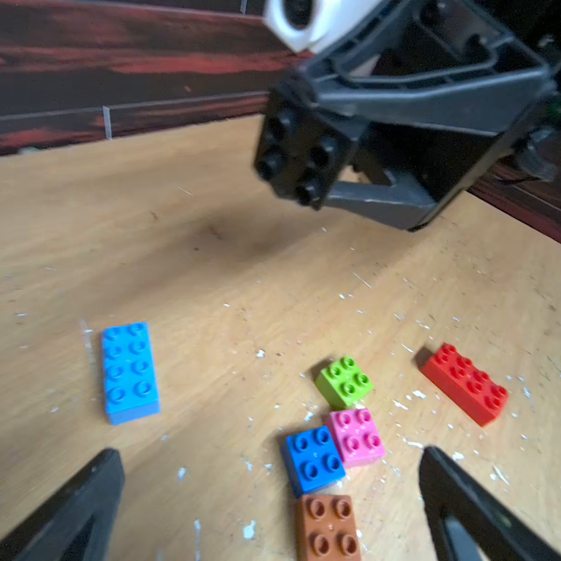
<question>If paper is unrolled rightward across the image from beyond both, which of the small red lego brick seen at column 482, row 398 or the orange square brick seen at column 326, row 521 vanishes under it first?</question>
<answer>the orange square brick</answer>
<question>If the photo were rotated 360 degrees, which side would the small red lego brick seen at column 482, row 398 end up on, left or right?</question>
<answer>right</answer>
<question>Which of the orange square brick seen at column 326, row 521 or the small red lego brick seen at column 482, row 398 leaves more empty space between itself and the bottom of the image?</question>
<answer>the small red lego brick</answer>
